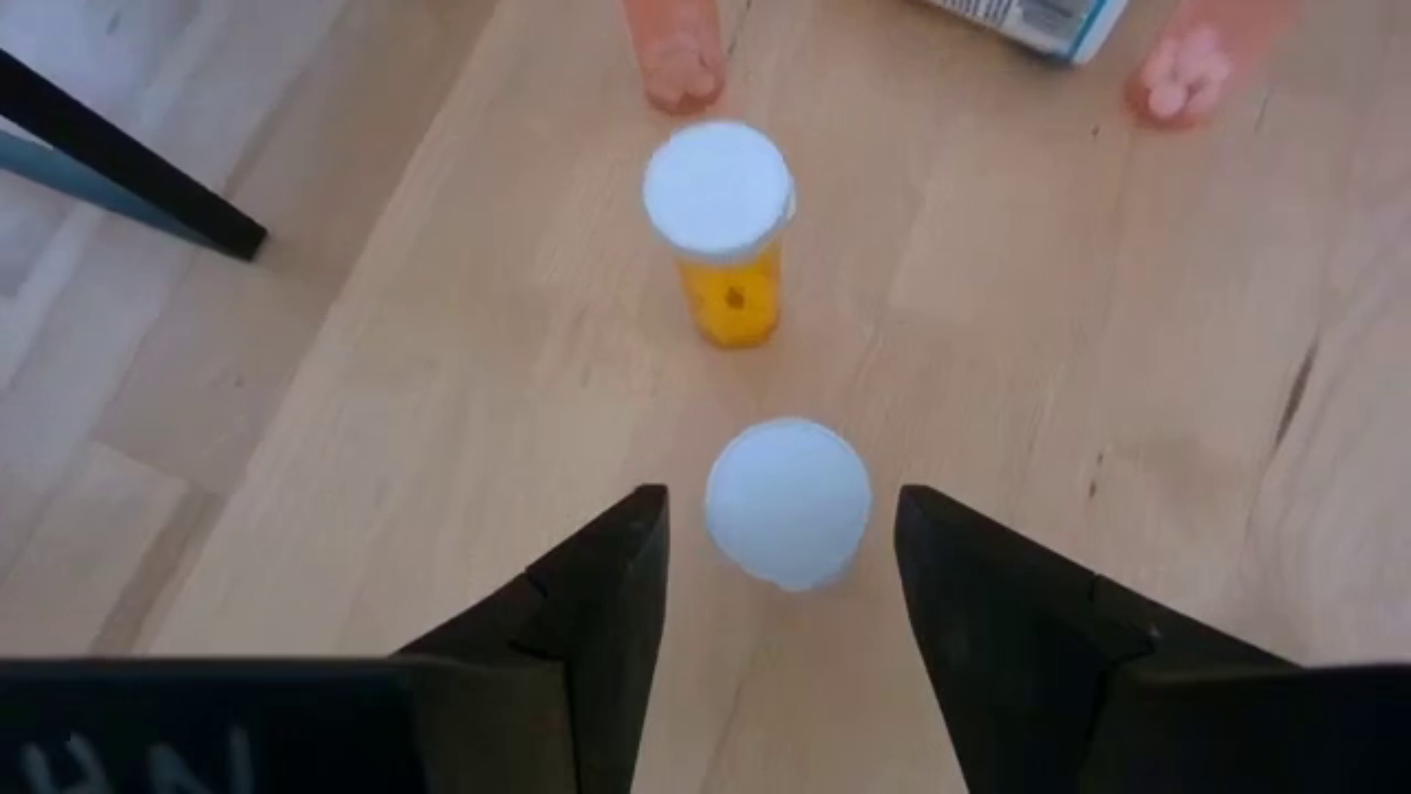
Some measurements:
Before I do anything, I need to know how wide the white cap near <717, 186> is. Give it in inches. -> 1.0 inches.
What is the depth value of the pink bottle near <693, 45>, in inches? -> 6.9 inches.
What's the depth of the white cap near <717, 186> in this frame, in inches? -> 4.9 inches.
